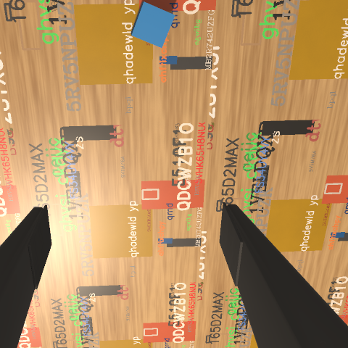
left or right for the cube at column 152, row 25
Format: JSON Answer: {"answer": "right"}
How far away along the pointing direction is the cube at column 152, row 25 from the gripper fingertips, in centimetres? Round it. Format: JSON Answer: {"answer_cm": 22}
